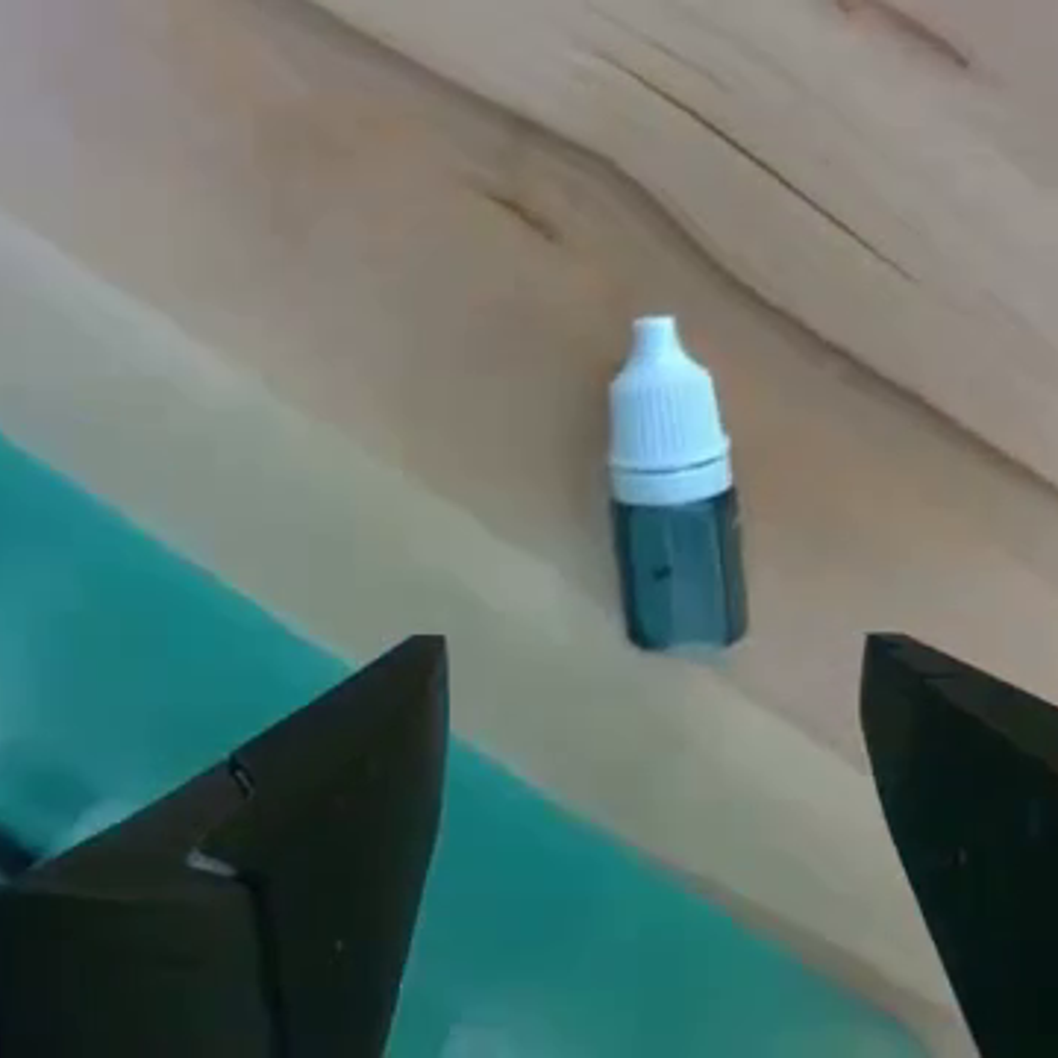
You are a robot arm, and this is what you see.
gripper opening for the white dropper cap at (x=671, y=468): 0.015 m
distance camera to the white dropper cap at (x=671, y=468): 0.132 m
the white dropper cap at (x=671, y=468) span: 0.026 m
